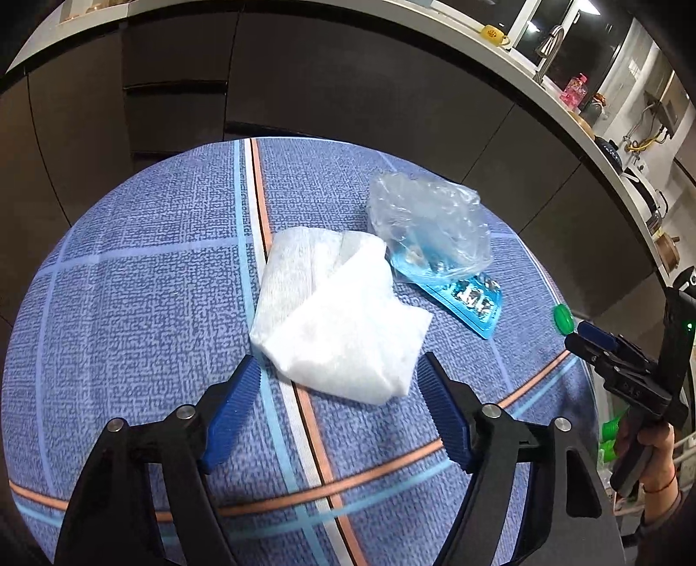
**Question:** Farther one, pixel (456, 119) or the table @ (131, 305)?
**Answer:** pixel (456, 119)

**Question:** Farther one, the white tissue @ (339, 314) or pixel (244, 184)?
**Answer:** pixel (244, 184)

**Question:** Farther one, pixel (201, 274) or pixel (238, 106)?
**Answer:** pixel (238, 106)

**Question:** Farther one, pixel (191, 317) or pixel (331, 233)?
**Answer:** pixel (331, 233)

